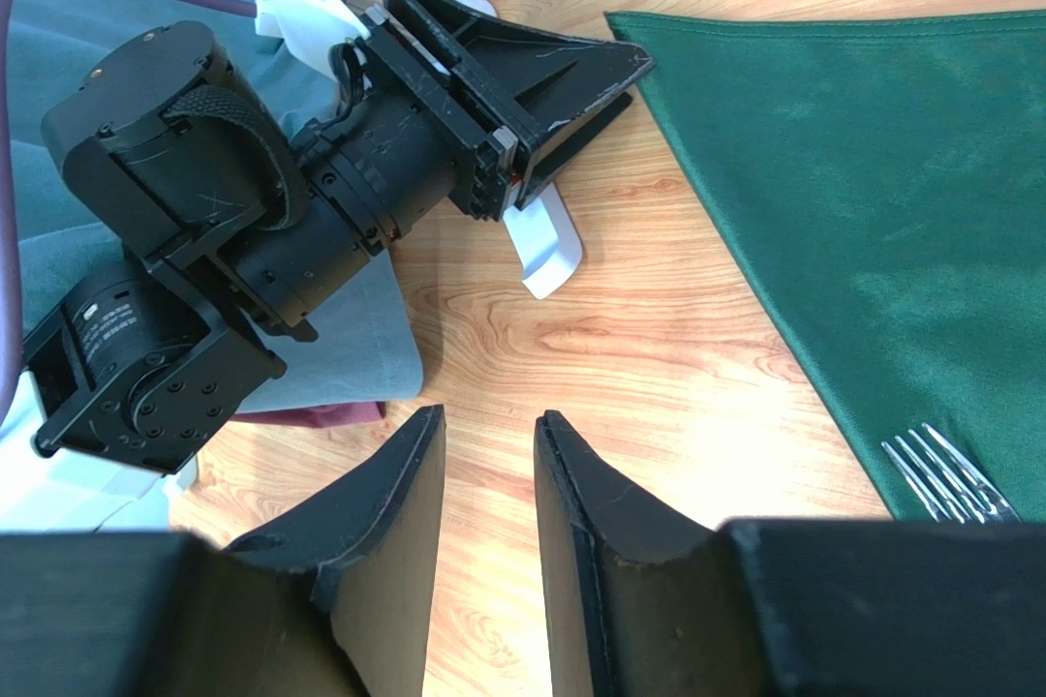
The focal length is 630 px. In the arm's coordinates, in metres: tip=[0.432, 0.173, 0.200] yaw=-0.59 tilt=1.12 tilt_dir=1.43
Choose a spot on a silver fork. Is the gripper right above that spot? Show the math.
Silver fork: pixel (948, 472)
Going straight down, the gripper lands at: (761, 402)
Offset right in the image ≈ 0.068 m
Offset up in the image ≈ -0.026 m
Image right, in the arm's axes = (cos(yaw), sin(yaw)) = (cos(-0.59), sin(-0.59)) = (0.831, -0.556)
Image up, in the arm's axes = (-sin(yaw), cos(yaw)) = (0.556, 0.831)
Move = offset right × image right + offset up × image up = 0.068 × (0.831, -0.556) + (-0.026) × (0.556, 0.831) = (0.042, -0.059) m
New position = tip + move = (0.432, 0.173) + (0.042, -0.059) = (0.474, 0.114) m
Length of the move = √(0.042² + (-0.059)²) = 0.072 m
Lined up (within 0.02 m)? 0.072 ≥ 0.02, so no
